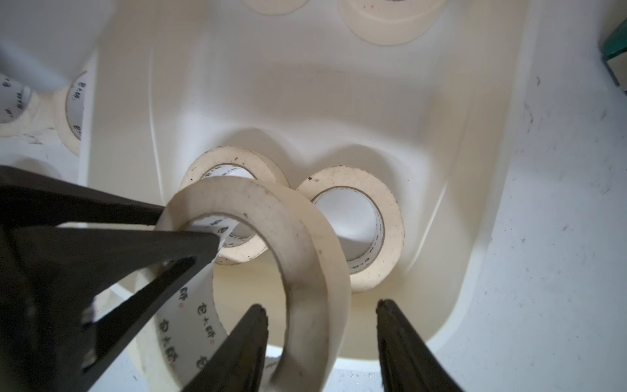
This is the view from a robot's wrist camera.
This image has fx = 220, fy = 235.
### How far off are the gripper fingertips from the roll at (371, 267)? Roughly is fine. Spell it out.
Thirteen centimetres.

